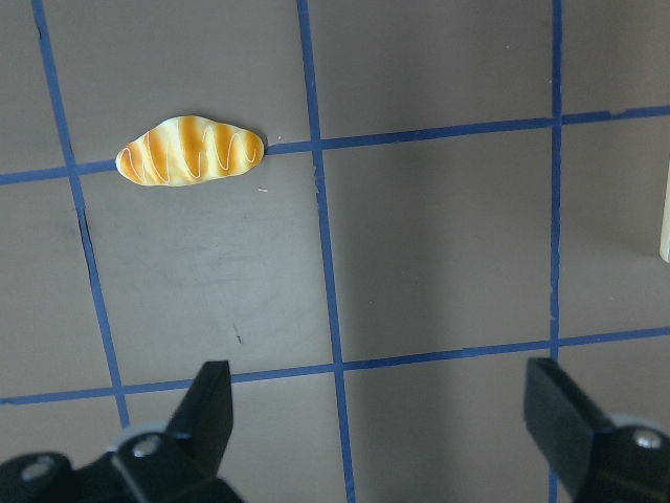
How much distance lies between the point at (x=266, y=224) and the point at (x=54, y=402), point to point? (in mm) The actual distance between the point at (x=266, y=224) and the point at (x=54, y=402) is close to 306 mm.
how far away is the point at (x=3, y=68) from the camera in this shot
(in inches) The distance between the lens and the point at (x=3, y=68) is 17.7 in.
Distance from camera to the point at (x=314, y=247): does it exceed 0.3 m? Yes
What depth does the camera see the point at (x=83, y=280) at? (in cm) The depth of the point at (x=83, y=280) is 50.0 cm.
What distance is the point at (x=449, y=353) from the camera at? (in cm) Measured from the camera, the point at (x=449, y=353) is 53.7 cm away.
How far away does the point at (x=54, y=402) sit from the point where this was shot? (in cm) From where the picture was taken, the point at (x=54, y=402) is about 53.0 cm away.
